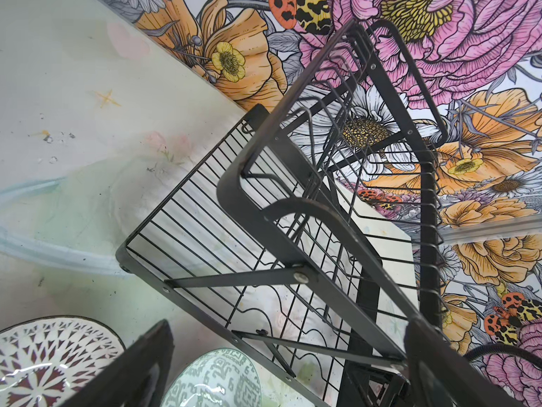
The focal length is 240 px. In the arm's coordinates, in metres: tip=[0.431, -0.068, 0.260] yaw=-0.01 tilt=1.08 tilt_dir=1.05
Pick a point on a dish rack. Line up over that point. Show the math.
Dish rack: at (334, 287)
Spot straight below the gripper: (136, 321)
Error right in the picture ≈ 0.064 m
Error up in the picture ≈ 0.023 m
Picture right, in the arm's axes = (cos(yaw), sin(yaw)) = (cos(-0.01), sin(-0.01)) = (1.000, -0.010)
Picture up, in the arm's axes = (-sin(yaw), cos(yaw)) = (0.010, 1.000)
Move = error right · picture right + error up · picture up = 0.064 · (1.000, -0.010) + 0.023 · (0.010, 1.000) = (0.064, 0.022) m
Goal = tip + move = (0.431, -0.068) + (0.064, 0.022) = (0.495, -0.046) m
Length of the move = √(0.064² + 0.022²) = 0.068 m
Already lined up (within 0.02 m)? 0.068 ≥ 0.02, so no
